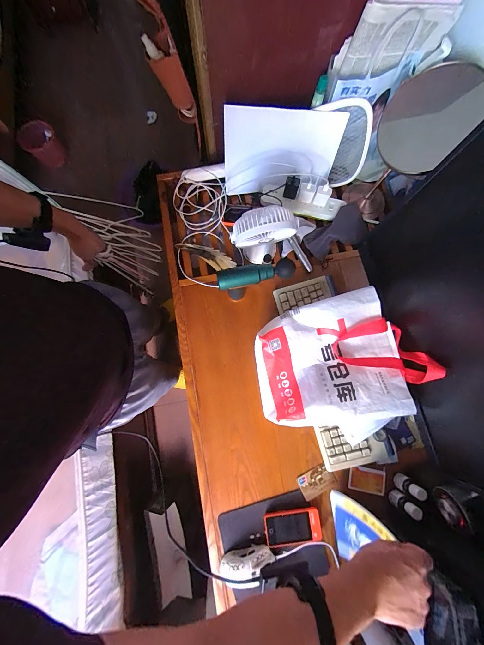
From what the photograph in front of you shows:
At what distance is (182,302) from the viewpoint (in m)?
0.698

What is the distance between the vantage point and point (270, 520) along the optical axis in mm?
577

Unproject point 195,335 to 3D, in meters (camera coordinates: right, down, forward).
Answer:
(-0.127, 0.035, 0.685)

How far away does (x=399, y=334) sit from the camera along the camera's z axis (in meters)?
0.556

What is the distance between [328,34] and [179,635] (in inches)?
40.51

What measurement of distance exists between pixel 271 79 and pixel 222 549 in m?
1.216

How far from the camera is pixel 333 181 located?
74.6 cm

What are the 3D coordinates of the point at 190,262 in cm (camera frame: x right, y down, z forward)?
(-15.5, -18.1, 75.5)

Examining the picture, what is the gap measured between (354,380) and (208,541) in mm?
491

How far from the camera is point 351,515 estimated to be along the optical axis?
0.547m

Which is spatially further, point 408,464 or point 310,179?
point 310,179

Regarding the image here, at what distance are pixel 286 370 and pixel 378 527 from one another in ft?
1.120

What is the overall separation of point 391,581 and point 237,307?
574mm

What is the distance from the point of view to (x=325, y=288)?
2.195 feet

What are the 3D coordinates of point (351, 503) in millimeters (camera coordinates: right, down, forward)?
(236, 390, 543)

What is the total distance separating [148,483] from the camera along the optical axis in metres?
1.091

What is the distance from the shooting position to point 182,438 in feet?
4.221

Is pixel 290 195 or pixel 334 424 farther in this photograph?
pixel 290 195

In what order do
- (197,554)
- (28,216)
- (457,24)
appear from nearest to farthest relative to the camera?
(28,216), (457,24), (197,554)

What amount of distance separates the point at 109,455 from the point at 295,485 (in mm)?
621

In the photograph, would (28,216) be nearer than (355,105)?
Yes

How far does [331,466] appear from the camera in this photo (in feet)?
1.953

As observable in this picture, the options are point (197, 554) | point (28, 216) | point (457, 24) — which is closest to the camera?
point (28, 216)
